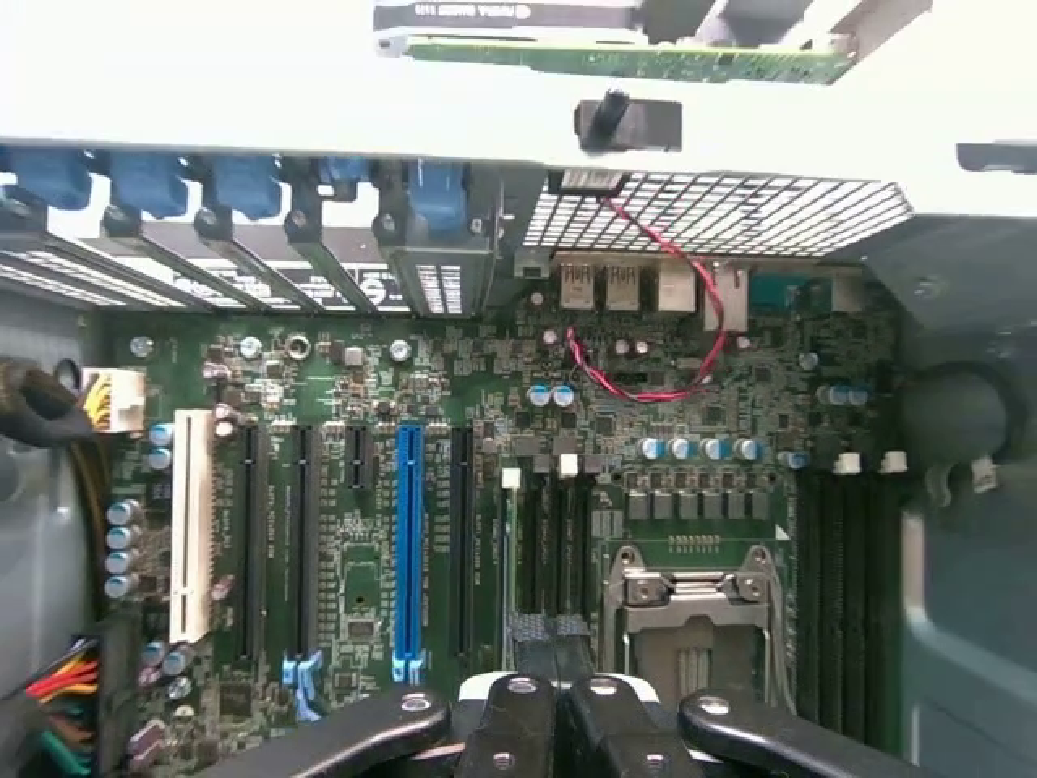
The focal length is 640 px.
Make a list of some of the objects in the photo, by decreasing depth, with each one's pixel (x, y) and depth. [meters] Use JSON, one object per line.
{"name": "black expansion slot", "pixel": [462, 500], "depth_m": 0.246}
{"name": "black expansion slot", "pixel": [358, 441], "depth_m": 0.245}
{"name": "green motherboard", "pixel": [354, 456], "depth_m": 0.244}
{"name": "blue expansion slot", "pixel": [409, 655], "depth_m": 0.243}
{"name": "black expansion slot", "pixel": [308, 441], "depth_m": 0.242}
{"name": "black expansion slot", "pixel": [253, 482], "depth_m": 0.239}
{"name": "blue plastic clip", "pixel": [298, 675], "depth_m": 0.237}
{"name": "white expansion slot", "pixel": [192, 488], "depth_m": 0.233}
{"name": "white power connector", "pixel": [125, 402], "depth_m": 0.231}
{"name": "multicolored cable bundle", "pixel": [65, 692], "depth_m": 0.210}
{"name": "blue plastic clip", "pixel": [331, 169], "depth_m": 0.139}
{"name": "blue plastic clip", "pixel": [436, 193], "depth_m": 0.138}
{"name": "blue plastic clip", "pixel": [248, 185], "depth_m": 0.134}
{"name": "blue plastic clip", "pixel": [153, 183], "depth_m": 0.133}
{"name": "blue plastic clip", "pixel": [60, 179], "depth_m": 0.132}

